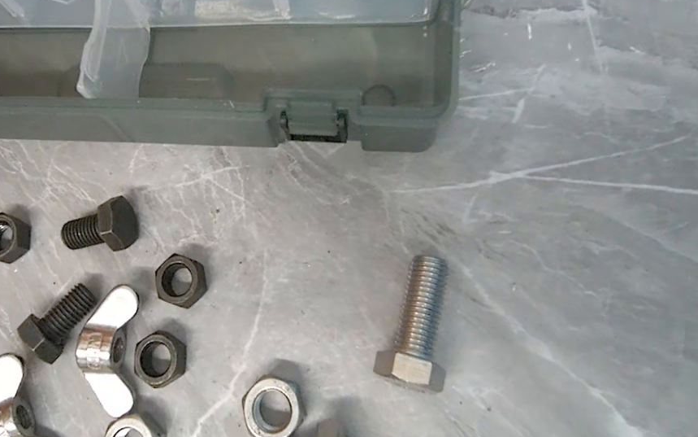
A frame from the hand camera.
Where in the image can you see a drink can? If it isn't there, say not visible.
not visible
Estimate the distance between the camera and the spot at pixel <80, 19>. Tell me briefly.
Estimated at 10.6 inches.
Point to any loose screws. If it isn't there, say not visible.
<414, 324>
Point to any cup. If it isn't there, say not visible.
not visible
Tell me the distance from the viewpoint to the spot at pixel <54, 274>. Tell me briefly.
Somewhere near 9.9 inches.
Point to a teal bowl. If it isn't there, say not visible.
not visible
